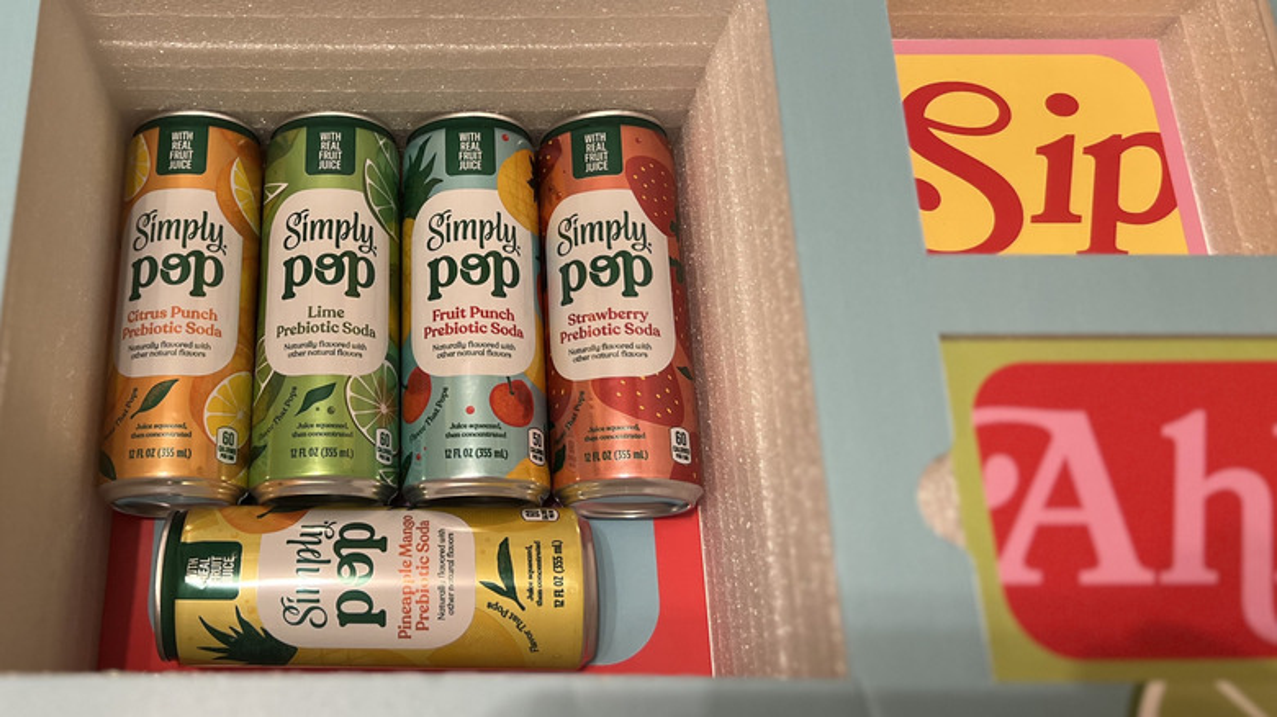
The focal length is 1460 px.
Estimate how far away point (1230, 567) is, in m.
0.47
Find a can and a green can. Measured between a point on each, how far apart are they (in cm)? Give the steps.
Can: pixel (377, 588), depth ≈ 53.6 cm
Green can: pixel (328, 316), depth ≈ 55.3 cm
Offset across the image ≈ 10.3 cm
Depth offset = 55.3 - 53.6 = 1.7 cm
Distance = √(offset across the image² + depth offset²) = √(10.3² + 1.7²) = 10.4 cm
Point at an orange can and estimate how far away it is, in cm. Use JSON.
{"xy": [616, 318], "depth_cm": 56.4}
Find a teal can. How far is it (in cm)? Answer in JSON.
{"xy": [473, 313], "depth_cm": 55.8}
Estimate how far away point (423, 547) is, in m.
0.55
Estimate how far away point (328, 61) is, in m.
0.58
